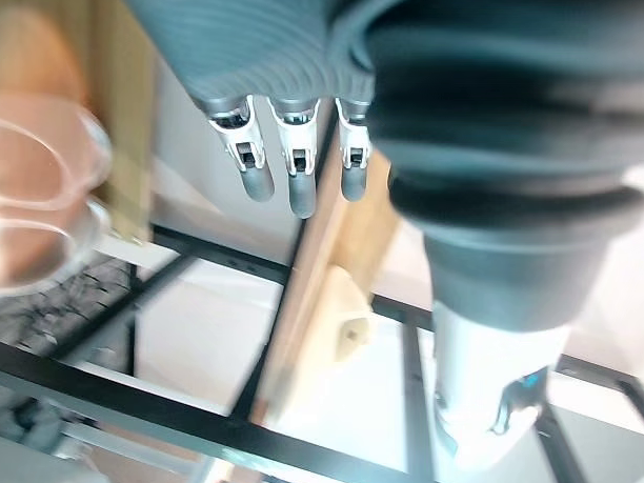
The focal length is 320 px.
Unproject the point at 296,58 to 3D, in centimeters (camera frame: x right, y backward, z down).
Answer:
(-0.5, -6.5, -3.6)

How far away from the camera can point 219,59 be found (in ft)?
0.236

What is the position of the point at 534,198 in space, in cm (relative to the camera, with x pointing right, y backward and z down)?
(4.2, -6.2, -0.8)

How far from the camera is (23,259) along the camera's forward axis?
0.310 metres

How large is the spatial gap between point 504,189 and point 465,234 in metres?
0.011

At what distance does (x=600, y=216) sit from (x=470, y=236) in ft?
0.082

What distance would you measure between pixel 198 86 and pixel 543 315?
10.9 cm

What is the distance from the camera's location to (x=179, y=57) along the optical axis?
2.75 inches

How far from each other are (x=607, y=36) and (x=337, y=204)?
0.428 feet

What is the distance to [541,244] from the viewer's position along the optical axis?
0.066 meters

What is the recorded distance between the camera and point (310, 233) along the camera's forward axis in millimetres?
177

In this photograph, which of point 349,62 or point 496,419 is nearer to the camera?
point 349,62

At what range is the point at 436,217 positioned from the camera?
6.5cm

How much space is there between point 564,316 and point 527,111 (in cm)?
6.6

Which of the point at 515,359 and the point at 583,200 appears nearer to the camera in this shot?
the point at 583,200

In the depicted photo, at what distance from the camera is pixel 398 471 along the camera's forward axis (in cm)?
24.6

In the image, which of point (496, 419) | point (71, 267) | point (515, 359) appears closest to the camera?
point (515, 359)

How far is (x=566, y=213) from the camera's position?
6.2 cm

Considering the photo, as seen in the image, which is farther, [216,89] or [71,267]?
[71,267]

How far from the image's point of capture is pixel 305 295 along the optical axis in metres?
0.190

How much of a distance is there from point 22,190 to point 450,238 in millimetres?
358

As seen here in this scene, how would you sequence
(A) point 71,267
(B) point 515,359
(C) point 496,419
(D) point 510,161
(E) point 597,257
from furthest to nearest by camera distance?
(A) point 71,267
(C) point 496,419
(B) point 515,359
(E) point 597,257
(D) point 510,161

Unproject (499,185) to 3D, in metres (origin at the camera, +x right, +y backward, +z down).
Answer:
(0.034, -0.060, -0.011)
